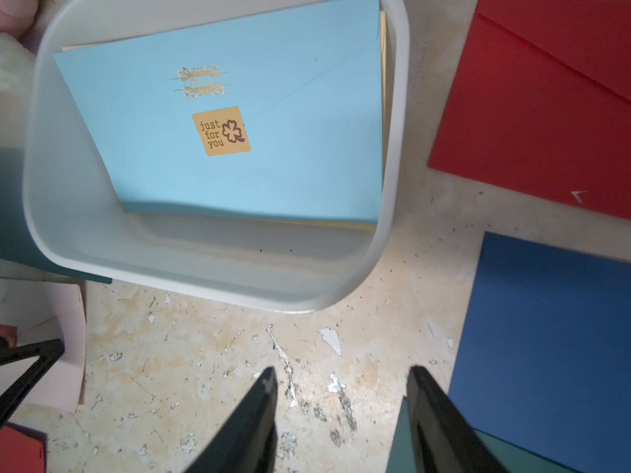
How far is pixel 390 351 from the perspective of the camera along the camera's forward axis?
17.4cm

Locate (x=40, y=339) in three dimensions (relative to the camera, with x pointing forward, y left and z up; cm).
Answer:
(28.9, 27.3, -9.6)

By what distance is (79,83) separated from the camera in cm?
19.1

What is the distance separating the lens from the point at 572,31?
140mm

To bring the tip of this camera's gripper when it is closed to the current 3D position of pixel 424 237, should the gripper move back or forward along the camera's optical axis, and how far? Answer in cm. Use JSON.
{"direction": "forward", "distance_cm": 7.1}

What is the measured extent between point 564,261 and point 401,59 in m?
0.138

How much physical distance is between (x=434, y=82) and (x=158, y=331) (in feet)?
0.921

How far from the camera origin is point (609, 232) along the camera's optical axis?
0.134 meters

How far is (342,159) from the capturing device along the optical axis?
0.510ft

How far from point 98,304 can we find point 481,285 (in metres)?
0.322

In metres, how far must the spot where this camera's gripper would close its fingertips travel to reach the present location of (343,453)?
0.127

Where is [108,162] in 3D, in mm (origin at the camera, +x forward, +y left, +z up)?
(215, 158, 54)

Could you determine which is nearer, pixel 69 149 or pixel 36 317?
pixel 69 149

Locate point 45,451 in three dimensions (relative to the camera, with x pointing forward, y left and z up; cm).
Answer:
(28.5, 26.3, -19.5)

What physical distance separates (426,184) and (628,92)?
0.115 m

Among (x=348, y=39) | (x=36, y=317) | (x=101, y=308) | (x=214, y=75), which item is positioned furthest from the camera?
(x=36, y=317)

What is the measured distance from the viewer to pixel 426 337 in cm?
16.6

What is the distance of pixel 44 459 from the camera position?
0.938 ft

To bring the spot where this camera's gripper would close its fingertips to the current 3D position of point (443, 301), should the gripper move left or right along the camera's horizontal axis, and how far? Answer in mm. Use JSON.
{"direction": "right", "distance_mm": 74}

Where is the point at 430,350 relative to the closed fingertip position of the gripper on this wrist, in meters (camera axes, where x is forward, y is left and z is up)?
(0.070, -0.066, -0.019)

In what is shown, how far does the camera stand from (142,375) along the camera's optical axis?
0.803 feet

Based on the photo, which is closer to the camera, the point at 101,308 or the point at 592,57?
the point at 592,57

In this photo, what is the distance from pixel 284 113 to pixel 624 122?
190mm

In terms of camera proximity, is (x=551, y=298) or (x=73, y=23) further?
(x=73, y=23)

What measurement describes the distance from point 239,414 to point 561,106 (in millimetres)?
213

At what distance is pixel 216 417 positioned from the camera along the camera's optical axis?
0.219 meters

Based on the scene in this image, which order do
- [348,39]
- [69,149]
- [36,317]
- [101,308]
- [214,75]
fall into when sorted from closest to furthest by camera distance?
[348,39] < [214,75] < [69,149] < [101,308] < [36,317]
